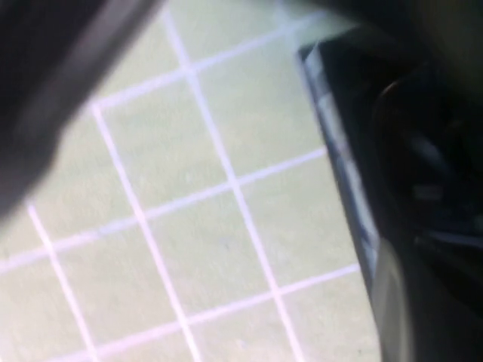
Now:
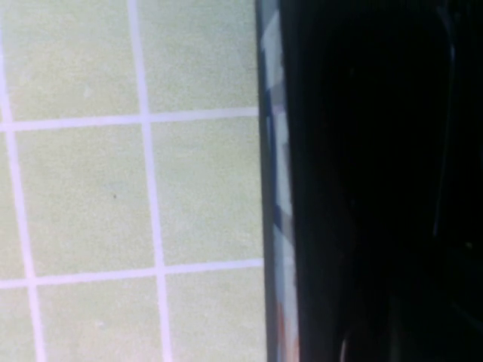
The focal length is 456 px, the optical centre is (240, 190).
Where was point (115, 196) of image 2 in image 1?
[227, 246]
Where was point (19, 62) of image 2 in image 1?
[135, 169]
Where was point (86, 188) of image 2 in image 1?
[205, 246]
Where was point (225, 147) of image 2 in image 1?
[299, 187]
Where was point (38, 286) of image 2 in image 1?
[189, 326]
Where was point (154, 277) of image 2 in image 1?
[272, 298]
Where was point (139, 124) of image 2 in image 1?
[231, 189]
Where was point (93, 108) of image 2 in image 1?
[195, 186]
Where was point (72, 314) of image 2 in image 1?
[220, 340]
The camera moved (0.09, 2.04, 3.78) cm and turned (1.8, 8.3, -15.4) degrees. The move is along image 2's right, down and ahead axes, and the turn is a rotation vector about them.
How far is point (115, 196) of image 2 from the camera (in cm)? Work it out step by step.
Match in image 1: (227, 246)
Lens distortion: small
With the camera's turn undone = (227, 246) rotated by (-1.8, -8.3, 15.4) degrees = (144, 247)
Parallax in y = 247 − 196 = 51 px
Pixels from centre = 247 − 190 = 57 px
Depth = (focal length × move down − pixels from centre × move ahead) / parallax = (456 × 2.04 − 57 × 3.78) / 51 = (930.24 − 215.46) / 51 = 714.78 / 51 = 14.0 cm
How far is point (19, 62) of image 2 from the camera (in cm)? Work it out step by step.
Match in image 1: (135, 169)
Lens distortion: small
With the camera's turn undone = (135, 169) rotated by (-1.8, -8.3, 15.4) degrees = (72, 145)
Parallax in y = 145 − 62 = 83 px
Pixels from centre = 145 − 190 = -45 px
Depth = (focal length × move down − pixels from centre × move ahead) / parallax = (456 × 2.04 − (-45) × 3.78) / 83 = (930.24 − (-170.1)) / 83 = 1100.34 / 83 = 13.3 cm
